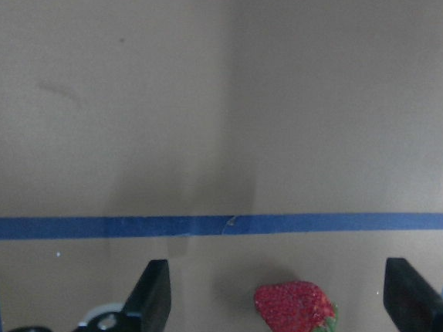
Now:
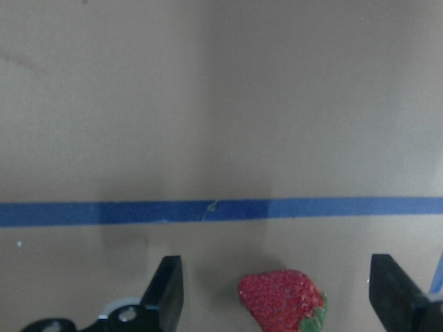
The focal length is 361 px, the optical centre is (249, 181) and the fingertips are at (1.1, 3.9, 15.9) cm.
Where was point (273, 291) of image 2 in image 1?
[287, 301]
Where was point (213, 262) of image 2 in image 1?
[230, 273]
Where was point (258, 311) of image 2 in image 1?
[273, 320]
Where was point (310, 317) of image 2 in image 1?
[322, 327]
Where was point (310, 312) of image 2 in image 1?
[322, 322]
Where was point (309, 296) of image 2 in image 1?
[320, 307]
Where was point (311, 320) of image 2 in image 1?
[323, 330]
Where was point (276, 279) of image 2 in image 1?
[290, 290]
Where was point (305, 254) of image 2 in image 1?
[317, 266]
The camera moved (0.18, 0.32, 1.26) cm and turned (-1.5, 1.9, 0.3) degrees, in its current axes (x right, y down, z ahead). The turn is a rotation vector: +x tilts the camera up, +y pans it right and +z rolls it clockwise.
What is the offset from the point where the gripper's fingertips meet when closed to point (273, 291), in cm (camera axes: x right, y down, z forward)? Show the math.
Same point in image 1: (287, 301)
Lens distortion: small
Corrected for the turn = (287, 301) rotated by (1.5, -1.9, -0.3) degrees = (275, 290)
Disparity in x = 275 - 273 = 2 px, too small to triangulate
Estimated depth ≈ 15.7 cm
Right of the camera = (x - centre x) × depth / focal length = (273 - 249) × 15.7 / 361 = 1.0 cm
Down from the camera = (y - centre y) × depth / focal length = (291 - 181) × 15.7 / 361 = 4.8 cm
From the fingertips = (right, down, depth) - fingertips = (1.0, 4.8, 15.7) - (1.1, 3.9, 15.9) = (-0.1, 0.9, -0.2) cm
Between the fingers? yes
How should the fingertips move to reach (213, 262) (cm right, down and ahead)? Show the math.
Same point in image 1: (230, 273)
Lens distortion: small
Corrected for the turn = (230, 273) rotated by (1.5, -1.9, -0.3) degrees = (219, 263)
Disparity in x = 219 - 213 = 6 px, too small to triangulate
Estimated depth ≈ 16.1 cm
Right of the camera = (x - centre x) × depth / focal length = (213 - 249) × 16.1 / 361 = -1.6 cm
Down from the camera = (y - centre y) × depth / focal length = (262 - 181) × 16.1 / 361 = 3.6 cm
From the fingertips = (right, down, depth) - fingertips = (-1.6, 3.6, 16.1) - (1.1, 3.9, 15.9) = (-2.7, -0.3, 0.2) cm
Between the fingers? maybe
